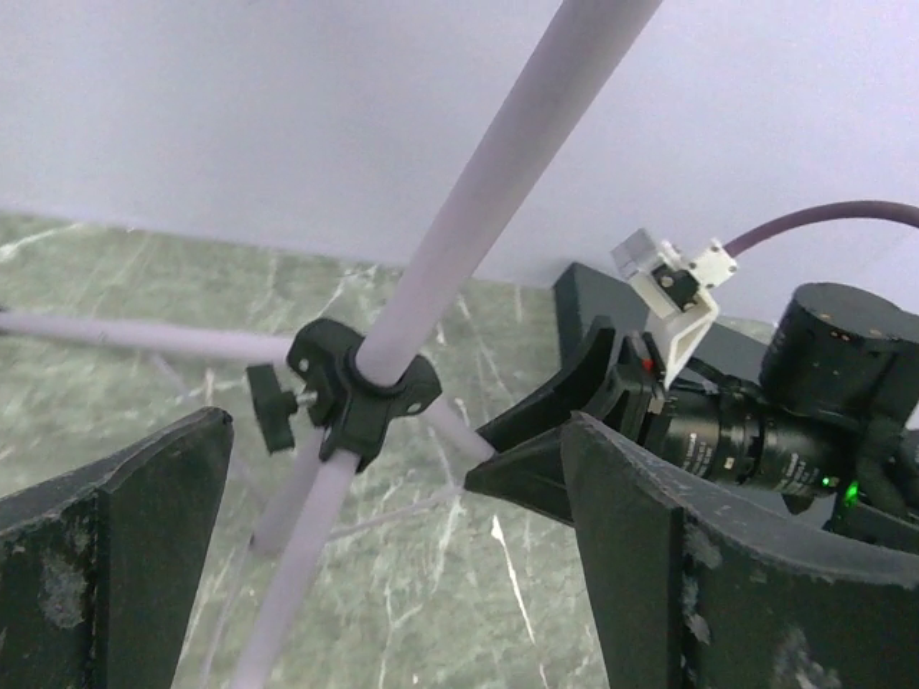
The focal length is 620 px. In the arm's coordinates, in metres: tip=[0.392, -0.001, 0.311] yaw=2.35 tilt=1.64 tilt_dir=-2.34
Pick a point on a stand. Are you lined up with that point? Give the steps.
Stand: at (381, 379)
Going straight down, the gripper lands at: (282, 588)
Error right in the picture ~ 0.014 m
Error up in the picture ~ 0.060 m
Picture right, in the arm's axes = (cos(yaw), sin(yaw)) = (cos(2.35), sin(2.35)) = (-0.703, 0.711)
Picture up, in the arm's axes = (-sin(yaw), cos(yaw)) = (-0.711, -0.703)
Move = error right * picture right + error up * picture up = 0.014 * (-0.703, 0.711) + 0.060 * (-0.711, -0.703) = (-0.053, -0.032) m
Target = tip + move = (0.392, -0.001) + (-0.053, -0.032) = (0.339, -0.033) m
Distance to move = sqrt((-0.053)**2 + (-0.032)**2) = 0.062 m
Lined up (within 0.02 m)? 0.062 >= 0.02, so no
